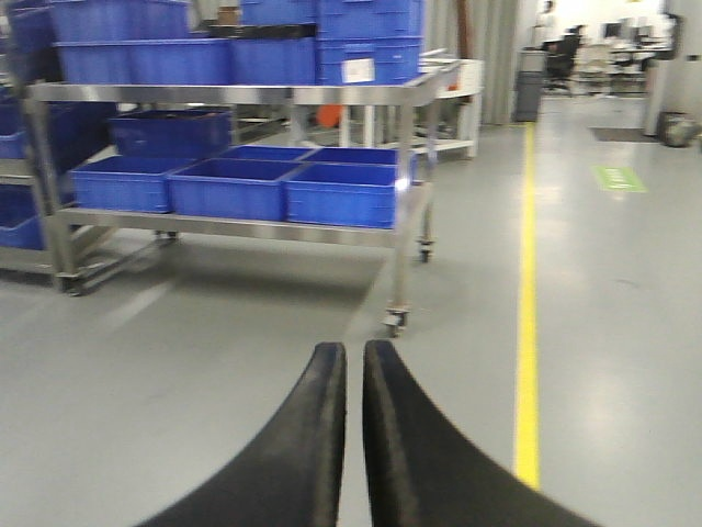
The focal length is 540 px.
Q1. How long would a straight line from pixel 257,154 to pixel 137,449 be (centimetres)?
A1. 152.6 centimetres

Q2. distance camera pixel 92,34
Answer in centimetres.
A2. 206.9 centimetres

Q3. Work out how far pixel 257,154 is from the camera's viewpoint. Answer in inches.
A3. 102.8 inches

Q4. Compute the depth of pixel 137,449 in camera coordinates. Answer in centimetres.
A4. 144.7 centimetres

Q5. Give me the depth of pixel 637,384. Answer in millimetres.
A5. 1678 millimetres

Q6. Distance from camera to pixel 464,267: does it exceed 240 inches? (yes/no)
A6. no

